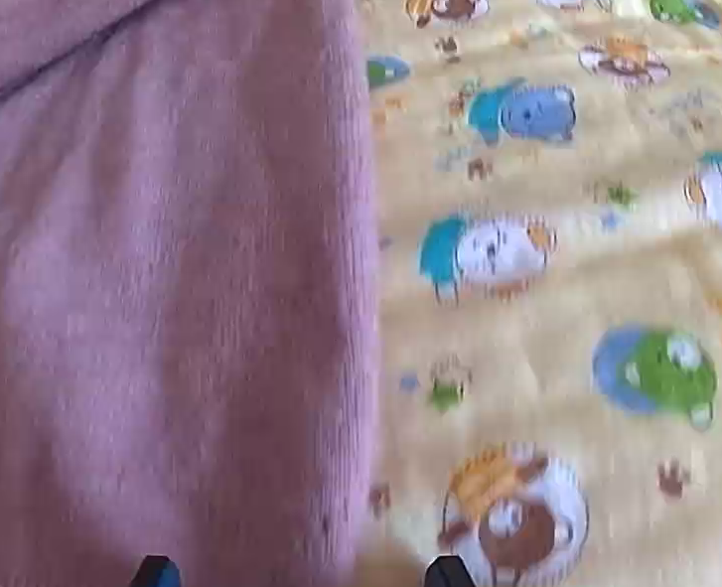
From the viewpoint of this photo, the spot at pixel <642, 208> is fifteen centimetres away.
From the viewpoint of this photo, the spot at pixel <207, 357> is fifteen centimetres away.
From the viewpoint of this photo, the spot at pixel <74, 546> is thirteen centimetres away.
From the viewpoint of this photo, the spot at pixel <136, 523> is thirteen centimetres away.
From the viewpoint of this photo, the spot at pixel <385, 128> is nineteen centimetres away.
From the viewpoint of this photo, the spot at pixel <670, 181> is fifteen centimetres away.
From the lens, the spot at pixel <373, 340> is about fourteen centimetres away.
